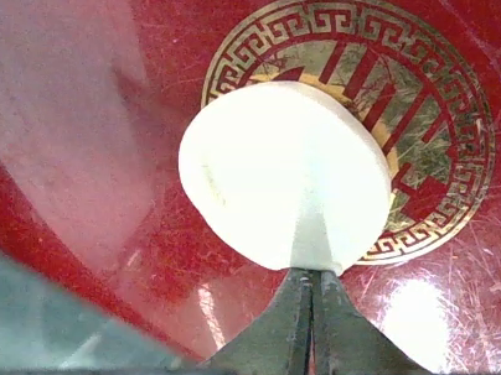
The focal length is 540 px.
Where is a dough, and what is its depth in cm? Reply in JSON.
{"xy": [282, 163], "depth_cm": 12.7}
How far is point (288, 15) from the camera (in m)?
0.11
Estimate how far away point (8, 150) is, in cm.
16.5
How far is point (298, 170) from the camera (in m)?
0.13
